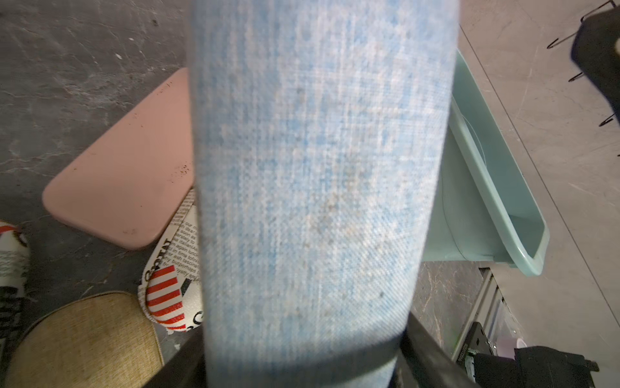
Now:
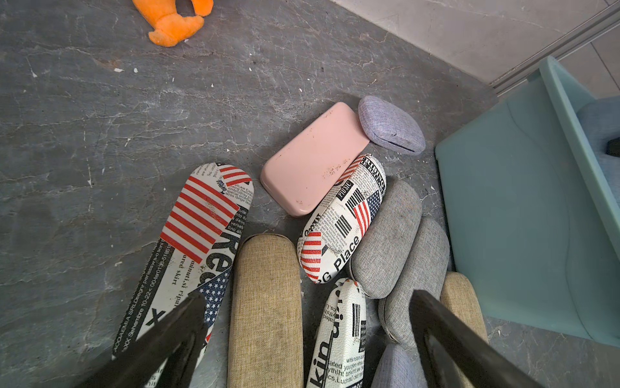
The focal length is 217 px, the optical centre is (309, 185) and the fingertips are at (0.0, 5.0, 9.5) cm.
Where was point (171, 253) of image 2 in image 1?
out of view
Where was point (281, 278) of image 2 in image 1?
[110, 365]
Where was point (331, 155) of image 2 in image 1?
[178, 147]
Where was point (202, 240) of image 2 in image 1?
out of view
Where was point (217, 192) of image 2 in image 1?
out of view
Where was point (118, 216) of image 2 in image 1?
out of view
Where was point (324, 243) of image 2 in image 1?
[183, 278]
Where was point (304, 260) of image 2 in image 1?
[154, 314]
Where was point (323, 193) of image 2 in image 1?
[174, 205]
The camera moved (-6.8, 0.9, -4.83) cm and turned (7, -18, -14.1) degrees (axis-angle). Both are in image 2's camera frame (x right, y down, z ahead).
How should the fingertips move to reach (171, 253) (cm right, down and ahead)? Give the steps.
In image 1: out of view, so can't triangulate
Estimated depth ~ 16.5 cm
Right of the camera ~ -10.5 cm
Down from the camera ~ 4.9 cm
From the fingertips = (right, down, depth) - fingertips = (-10.5, 4.9, 16.5) - (0.0, 5.0, 9.5) = (-10.5, -0.1, 7.0) cm
Between the fingers? no
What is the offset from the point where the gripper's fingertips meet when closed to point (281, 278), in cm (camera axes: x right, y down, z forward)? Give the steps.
In image 1: (110, 365)
Lens distortion: small
Without the rotation = (110, 365) rotated by (-7, 18, 14.1) degrees = (166, 325)
Disparity in x = 166 - 281 = -115 px
Pixels from centre = 166 - 309 = -143 px
Depth = (focal length * move right - pixels from centre * move ahead) / disparity = (217 * (-6.8) - (-143) * (-4.83)) / (-115) = (-1475.6 - 690.69) / (-115) = -2166.29 / (-115) = 18.8 cm
Right of the camera ~ -2.4 cm
Down from the camera ~ 7.6 cm
From the fingertips = (right, down, depth) - fingertips = (-2.4, 7.6, 18.8) - (0.0, 5.0, 9.5) = (-2.4, 2.6, 9.3) cm
Between the fingers? no
